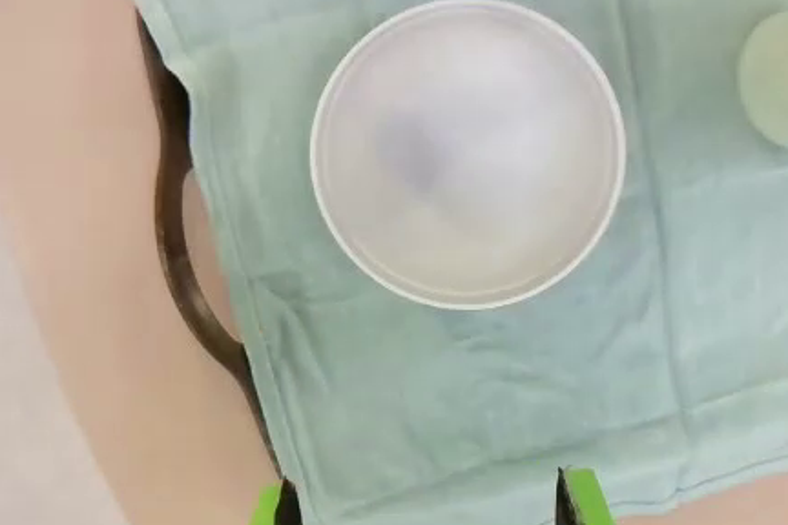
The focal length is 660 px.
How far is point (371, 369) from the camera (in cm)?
31.8
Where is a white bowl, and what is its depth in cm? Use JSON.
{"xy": [469, 141], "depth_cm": 27.8}
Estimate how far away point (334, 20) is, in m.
0.26
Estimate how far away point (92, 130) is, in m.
0.27
